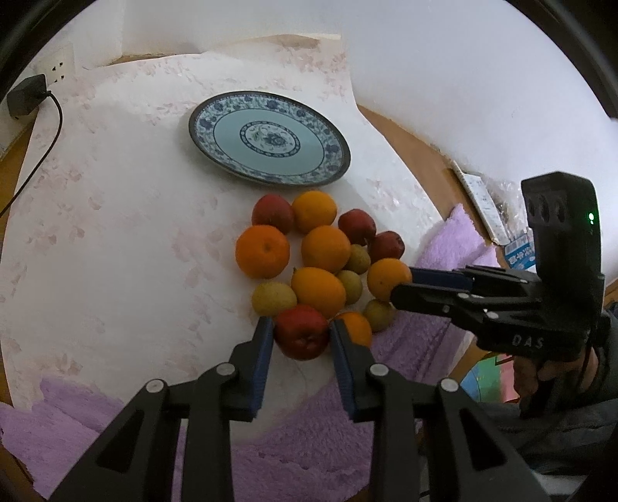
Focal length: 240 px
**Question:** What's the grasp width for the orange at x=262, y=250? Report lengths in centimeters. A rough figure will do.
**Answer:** That'd be about 4 centimeters.

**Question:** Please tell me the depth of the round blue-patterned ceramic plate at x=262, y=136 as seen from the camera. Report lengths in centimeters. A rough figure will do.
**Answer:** Approximately 23 centimeters.

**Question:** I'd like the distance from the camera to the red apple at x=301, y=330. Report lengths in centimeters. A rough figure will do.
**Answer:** 12 centimeters from the camera.

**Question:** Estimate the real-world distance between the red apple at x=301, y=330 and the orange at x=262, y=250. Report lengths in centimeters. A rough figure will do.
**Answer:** About 6 centimeters, straight-line.

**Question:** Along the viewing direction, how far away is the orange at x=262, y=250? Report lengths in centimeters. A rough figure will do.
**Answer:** It's roughly 15 centimeters from the lens.

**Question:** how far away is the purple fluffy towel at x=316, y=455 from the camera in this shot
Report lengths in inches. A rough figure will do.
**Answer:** Around 4 inches.

